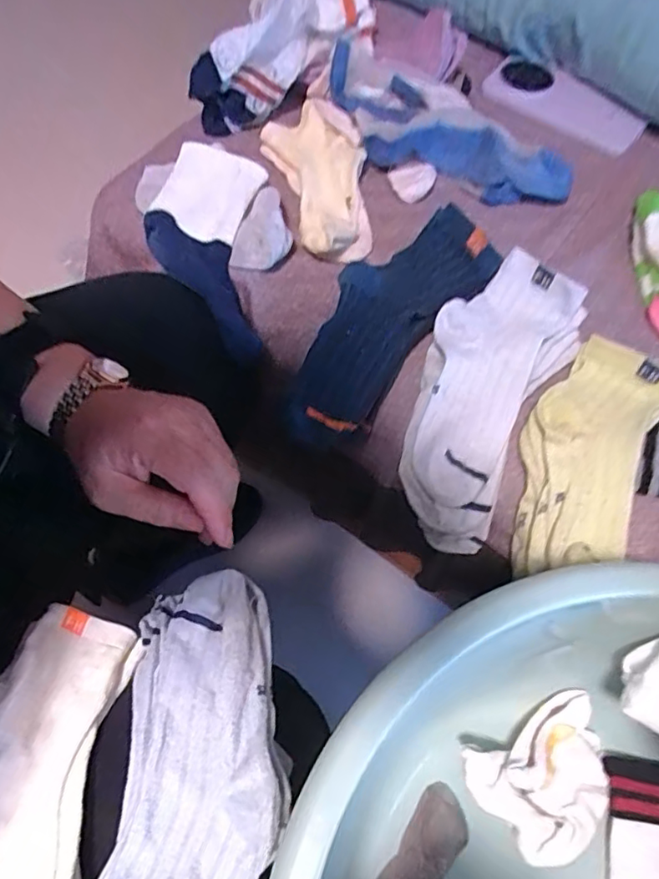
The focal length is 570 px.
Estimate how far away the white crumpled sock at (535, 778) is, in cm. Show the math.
Edges: (560, 691), (559, 868)
Real size ≈ 11.7 cm
Size in the image = √((560 − 559)² + (868 − 691)²) = 177 px
Depth = focal length × real size / size in the image = 570 × 11.7 / 177 = 37.7 cm
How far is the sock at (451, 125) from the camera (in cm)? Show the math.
Edges: (329, 81), (567, 201)
Real size ≈ 23.7 cm
Size in the image = √((567 − 329)² + (201 − 81)²) = 267 px
Depth = focal length × real size / size in the image = 570 × 23.7 / 267 = 50.6 cm
